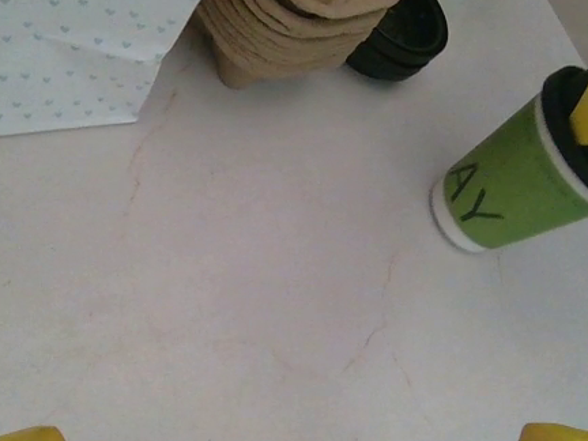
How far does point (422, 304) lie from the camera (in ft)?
1.11

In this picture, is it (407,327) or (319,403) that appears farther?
(407,327)

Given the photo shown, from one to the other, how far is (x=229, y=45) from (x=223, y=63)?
0.112ft

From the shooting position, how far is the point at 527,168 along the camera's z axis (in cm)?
30.5

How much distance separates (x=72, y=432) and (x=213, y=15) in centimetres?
20.8

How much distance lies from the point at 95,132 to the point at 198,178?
0.187 feet

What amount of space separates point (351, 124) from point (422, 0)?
0.12 meters

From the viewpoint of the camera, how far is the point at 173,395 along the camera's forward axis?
0.24 meters

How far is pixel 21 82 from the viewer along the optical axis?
0.731 ft

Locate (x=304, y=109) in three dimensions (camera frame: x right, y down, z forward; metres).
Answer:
(0.006, -0.072, 0.355)

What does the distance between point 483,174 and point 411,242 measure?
0.205 feet

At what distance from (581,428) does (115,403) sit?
324 millimetres

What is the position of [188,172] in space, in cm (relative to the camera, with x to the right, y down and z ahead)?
(-5.7, -2.6, 29.1)

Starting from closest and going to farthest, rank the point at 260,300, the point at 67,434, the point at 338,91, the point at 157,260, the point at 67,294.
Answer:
1. the point at 67,434
2. the point at 67,294
3. the point at 157,260
4. the point at 260,300
5. the point at 338,91

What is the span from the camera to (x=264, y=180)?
31.5 cm

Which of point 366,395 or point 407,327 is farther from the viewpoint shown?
point 407,327

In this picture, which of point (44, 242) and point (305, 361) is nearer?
point (44, 242)

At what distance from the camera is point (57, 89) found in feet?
0.77

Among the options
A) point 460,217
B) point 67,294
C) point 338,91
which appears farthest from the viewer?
point 338,91

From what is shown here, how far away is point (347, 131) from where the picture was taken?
1.208ft

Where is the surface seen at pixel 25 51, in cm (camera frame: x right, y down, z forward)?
(-10.4, -6.5, 20.8)

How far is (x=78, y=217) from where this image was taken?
9.84 inches

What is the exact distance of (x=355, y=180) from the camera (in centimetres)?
35.4
